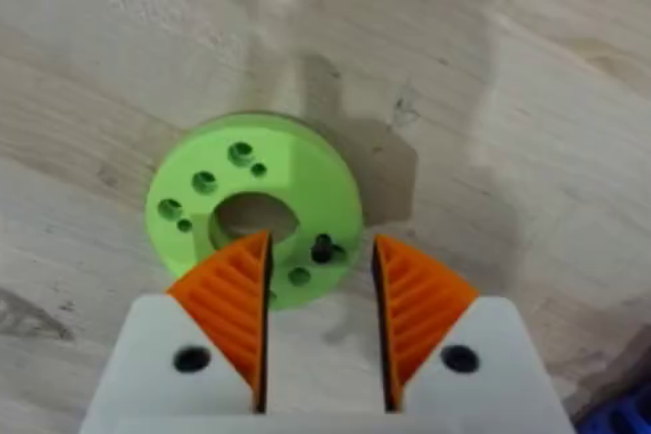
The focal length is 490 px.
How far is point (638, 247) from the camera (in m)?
0.225
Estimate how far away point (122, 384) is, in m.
0.108
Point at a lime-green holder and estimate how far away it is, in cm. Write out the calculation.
Location: (310, 186)
Edges: (155, 171), (359, 239)
Span in pixels = √((359 - 155)² + (239 - 171)²) = 215 px
True span ≈ 8.5 cm
Depth = focal length × true span / span in pixels = 490 × 8.5 / 215 = 19.4 cm
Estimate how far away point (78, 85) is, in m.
0.186
